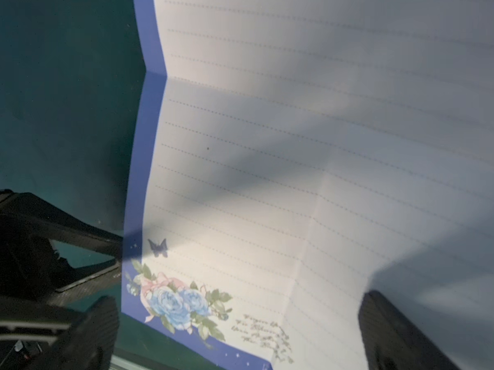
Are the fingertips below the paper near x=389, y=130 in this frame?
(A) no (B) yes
B
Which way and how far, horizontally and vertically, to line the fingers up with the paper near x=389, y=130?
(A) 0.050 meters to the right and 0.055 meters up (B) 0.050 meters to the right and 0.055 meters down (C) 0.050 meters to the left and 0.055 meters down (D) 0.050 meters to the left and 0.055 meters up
A
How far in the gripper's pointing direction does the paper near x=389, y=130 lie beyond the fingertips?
0.020 meters
